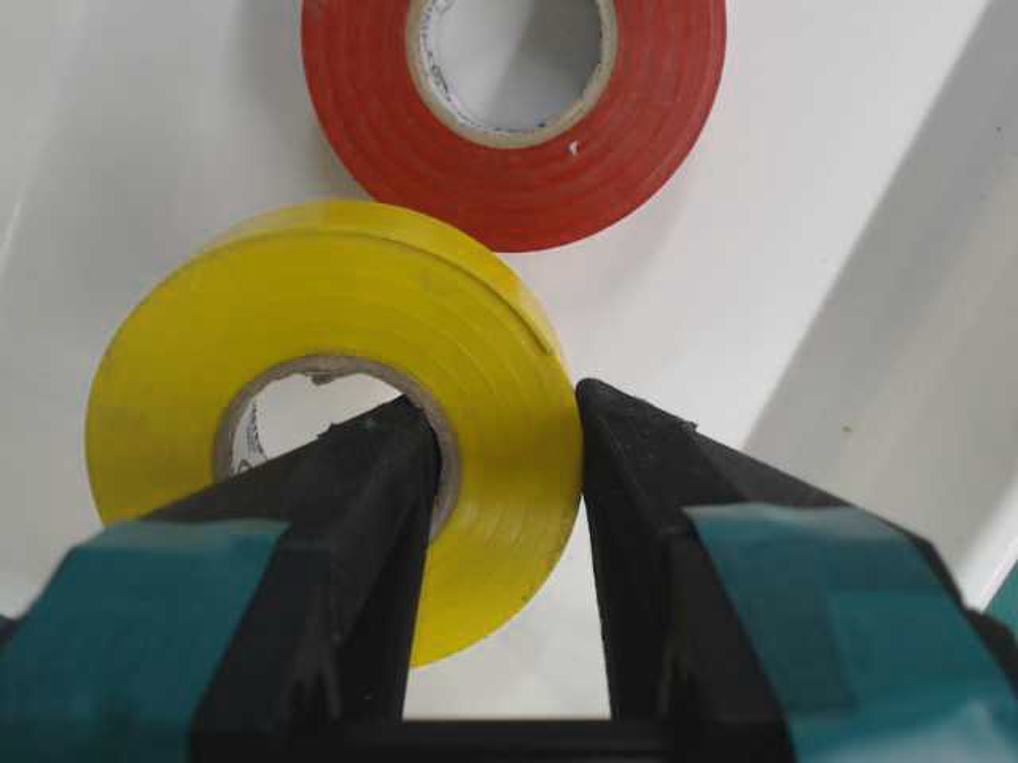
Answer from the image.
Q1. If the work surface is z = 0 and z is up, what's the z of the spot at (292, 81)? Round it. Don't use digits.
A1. Zero inches.

